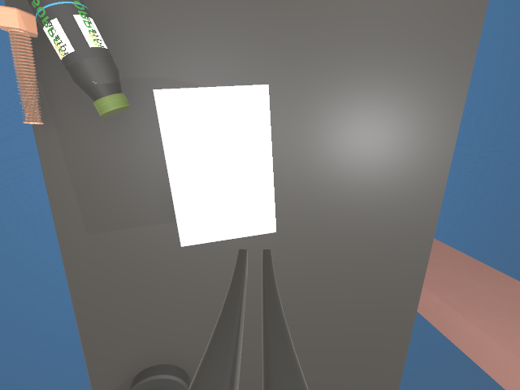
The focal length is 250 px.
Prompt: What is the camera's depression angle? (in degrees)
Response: 70

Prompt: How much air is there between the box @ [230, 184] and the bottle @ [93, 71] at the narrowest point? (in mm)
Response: 36

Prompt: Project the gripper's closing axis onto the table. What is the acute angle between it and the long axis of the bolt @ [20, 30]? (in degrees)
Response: 86

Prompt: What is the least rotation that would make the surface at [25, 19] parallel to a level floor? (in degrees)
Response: 60

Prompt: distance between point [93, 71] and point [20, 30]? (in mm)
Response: 75

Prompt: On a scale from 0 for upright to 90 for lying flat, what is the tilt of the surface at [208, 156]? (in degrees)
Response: 90

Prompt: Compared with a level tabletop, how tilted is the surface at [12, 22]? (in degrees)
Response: 1

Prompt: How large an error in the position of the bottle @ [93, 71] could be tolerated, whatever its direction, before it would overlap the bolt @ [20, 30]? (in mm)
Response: 6

